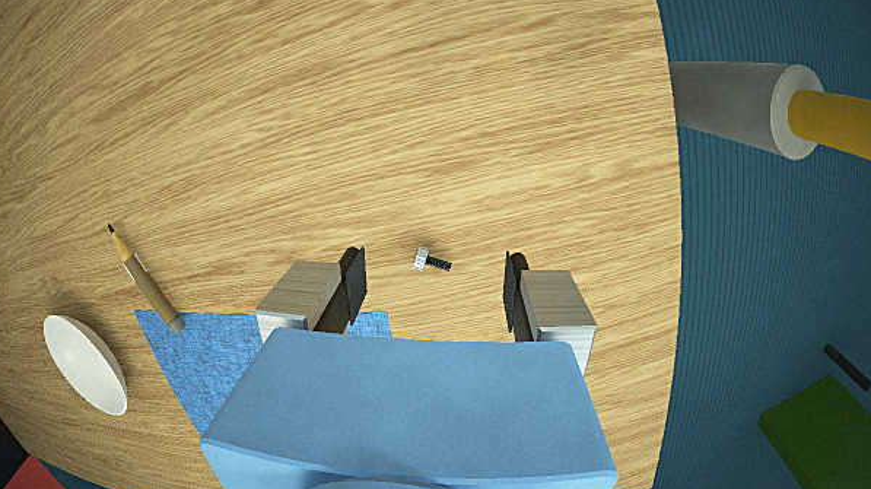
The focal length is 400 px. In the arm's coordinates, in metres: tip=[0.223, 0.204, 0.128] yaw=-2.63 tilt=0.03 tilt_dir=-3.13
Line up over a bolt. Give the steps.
Bolt: at (428, 260)
Where the gripper would land: (440, 190)
Offset right in the image: about -0.008 m
Offset up in the image: about -0.053 m
Image right, in the arm's axes = (cos(yaw), sin(yaw)) = (cos(-2.63), sin(-2.63)) = (-0.872, -0.490)
Image up, in the arm's axes = (-sin(yaw), cos(yaw)) = (0.490, -0.872)
Move = offset right * image right + offset up * image up = -0.008 * (-0.872, -0.490) + (-0.053) * (0.490, -0.872) = (-0.019, 0.050) m
Goal = tip + move = (0.223, 0.204) + (-0.019, 0.050) = (0.204, 0.254) m
Length of the move = sqrt((-0.019)^2 + 0.050^2) = 0.053 m
Already lined up (within 0.02 m)? 0.053 >= 0.02, so no
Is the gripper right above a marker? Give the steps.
Marker: at (148, 285)
Where the gripper would land: (440, 190)
Offset right in the image: about -0.296 m
Offset up in the image: about -0.099 m
Image right, in the arm's axes = (cos(yaw), sin(yaw)) = (cos(-2.63), sin(-2.63)) = (-0.872, -0.490)
Image up, in the arm's axes = (-sin(yaw), cos(yaw)) = (0.490, -0.872)
Move = offset right * image right + offset up * image up = -0.296 * (-0.872, -0.490) + (-0.099) * (0.490, -0.872) = (0.210, 0.231) m
Goal = tip + move = (0.223, 0.204) + (0.210, 0.231) = (0.433, 0.435) m
Length of the move = sqrt(0.210^2 + 0.231^2) = 0.312 m
Lined up (within 0.02 m)? 0.312 >= 0.02, so no
